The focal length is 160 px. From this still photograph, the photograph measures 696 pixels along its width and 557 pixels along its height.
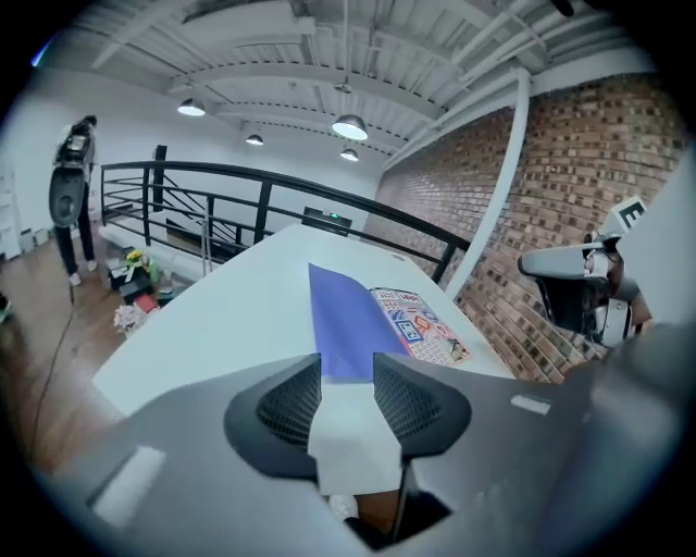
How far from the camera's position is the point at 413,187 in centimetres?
259.9

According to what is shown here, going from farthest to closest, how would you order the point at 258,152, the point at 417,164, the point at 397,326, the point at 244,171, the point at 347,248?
the point at 258,152 > the point at 417,164 > the point at 244,171 > the point at 347,248 > the point at 397,326

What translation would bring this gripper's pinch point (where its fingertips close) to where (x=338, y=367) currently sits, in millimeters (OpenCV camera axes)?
(-18, 53, 64)

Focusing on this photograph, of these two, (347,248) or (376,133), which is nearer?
(347,248)

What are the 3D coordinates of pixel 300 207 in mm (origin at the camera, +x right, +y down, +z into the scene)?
(-1820, -2604, 5972)

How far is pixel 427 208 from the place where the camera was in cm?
200.1

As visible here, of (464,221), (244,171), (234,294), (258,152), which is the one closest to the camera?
(234,294)

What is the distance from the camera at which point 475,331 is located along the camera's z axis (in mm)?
344

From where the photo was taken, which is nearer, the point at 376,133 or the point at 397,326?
the point at 397,326

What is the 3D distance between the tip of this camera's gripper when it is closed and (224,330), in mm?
162

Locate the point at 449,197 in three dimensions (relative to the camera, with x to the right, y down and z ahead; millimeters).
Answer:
(1137, -864, 1574)

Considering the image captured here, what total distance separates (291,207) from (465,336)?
6695mm

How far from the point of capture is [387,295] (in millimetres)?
354

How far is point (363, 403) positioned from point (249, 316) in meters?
0.174

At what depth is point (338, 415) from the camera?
0.127 m

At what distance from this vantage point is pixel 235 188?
4867mm

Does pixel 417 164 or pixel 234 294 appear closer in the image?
pixel 234 294

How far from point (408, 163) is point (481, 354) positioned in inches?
159.54

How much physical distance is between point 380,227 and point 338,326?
422.4cm

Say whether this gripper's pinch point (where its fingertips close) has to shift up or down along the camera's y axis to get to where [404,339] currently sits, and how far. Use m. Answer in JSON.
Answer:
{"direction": "down", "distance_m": 0.050}

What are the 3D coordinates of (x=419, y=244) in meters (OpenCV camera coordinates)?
(0.926, -0.395, 2.023)

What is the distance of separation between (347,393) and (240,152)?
7.449 m

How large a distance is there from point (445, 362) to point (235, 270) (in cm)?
39.4

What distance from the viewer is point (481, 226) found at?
2.981ft

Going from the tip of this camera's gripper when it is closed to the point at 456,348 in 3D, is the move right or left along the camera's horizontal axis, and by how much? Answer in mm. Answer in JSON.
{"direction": "right", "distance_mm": 195}

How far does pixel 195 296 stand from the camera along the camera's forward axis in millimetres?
182

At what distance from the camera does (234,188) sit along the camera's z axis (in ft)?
15.956
